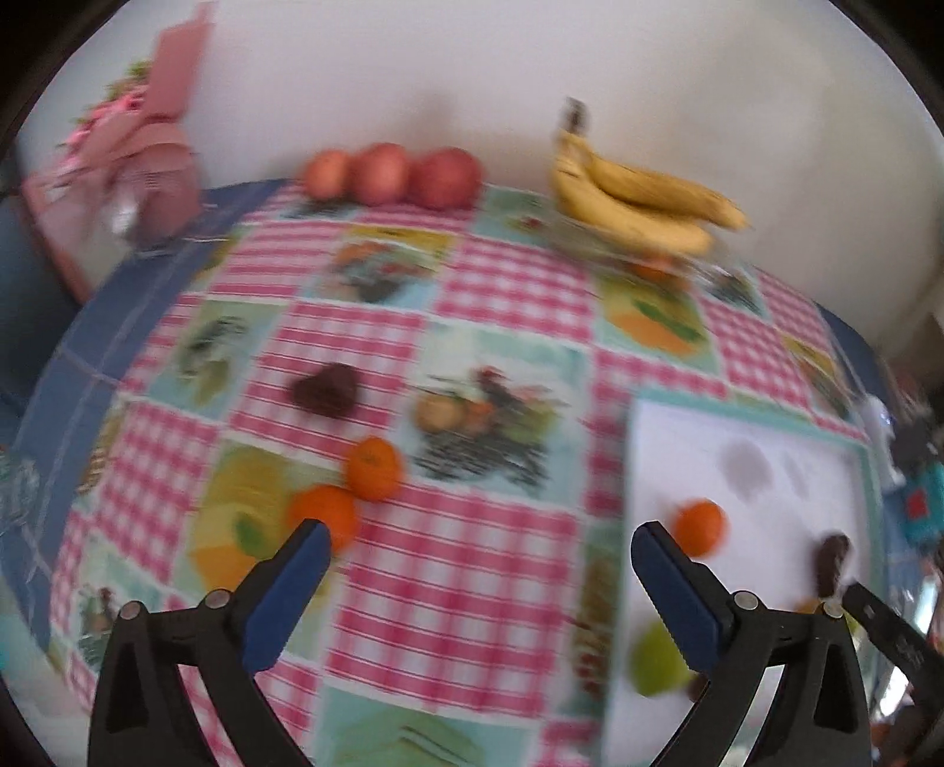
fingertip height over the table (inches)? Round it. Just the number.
3
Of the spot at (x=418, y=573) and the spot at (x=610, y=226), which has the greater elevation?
spot at (x=610, y=226)
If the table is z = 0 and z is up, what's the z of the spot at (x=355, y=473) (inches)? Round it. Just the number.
1
